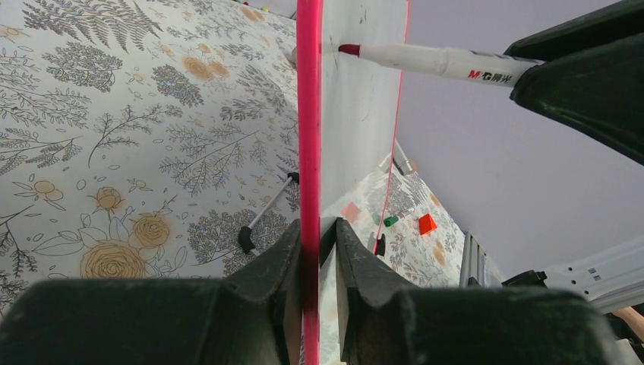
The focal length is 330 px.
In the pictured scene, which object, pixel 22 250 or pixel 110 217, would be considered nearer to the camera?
pixel 22 250

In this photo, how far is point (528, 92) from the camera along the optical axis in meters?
0.109

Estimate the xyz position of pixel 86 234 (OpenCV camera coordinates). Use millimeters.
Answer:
(-162, 33, 221)

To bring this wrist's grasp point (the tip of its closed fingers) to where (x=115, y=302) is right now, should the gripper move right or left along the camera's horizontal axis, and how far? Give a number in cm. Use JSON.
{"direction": "left", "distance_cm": 1.9}

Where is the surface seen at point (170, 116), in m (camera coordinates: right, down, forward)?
(-0.160, -0.072, 0.340)

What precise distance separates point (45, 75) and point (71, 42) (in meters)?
0.057

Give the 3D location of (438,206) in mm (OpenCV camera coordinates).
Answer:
(285, 51, 810)

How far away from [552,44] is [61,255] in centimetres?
27.9

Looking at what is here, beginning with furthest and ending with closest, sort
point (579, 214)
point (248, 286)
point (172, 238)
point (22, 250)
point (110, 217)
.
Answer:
point (579, 214)
point (172, 238)
point (110, 217)
point (22, 250)
point (248, 286)

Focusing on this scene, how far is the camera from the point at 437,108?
0.814m

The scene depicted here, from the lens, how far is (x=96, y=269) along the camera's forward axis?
0.703 ft

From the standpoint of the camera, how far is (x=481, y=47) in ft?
2.429

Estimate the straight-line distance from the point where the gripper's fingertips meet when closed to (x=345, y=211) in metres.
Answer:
0.016

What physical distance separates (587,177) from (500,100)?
25.9cm

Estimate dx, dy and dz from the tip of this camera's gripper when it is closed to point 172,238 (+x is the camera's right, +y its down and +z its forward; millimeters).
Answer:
(-121, 24, 115)

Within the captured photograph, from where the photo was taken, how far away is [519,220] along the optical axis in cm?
81.4

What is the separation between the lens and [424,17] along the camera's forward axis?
2.519 ft

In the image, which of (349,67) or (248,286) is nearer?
(248,286)

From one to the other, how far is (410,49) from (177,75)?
1.157 feet

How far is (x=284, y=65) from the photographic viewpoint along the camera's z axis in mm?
627

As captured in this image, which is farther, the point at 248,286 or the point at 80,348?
the point at 248,286

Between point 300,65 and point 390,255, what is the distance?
1.490 ft

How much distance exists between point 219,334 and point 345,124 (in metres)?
0.106

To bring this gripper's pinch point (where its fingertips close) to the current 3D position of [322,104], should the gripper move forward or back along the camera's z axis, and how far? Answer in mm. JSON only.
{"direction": "back", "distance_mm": 51}

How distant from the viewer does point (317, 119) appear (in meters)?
0.092

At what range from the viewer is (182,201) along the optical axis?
29.2 centimetres

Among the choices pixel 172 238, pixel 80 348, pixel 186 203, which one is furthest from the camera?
pixel 186 203
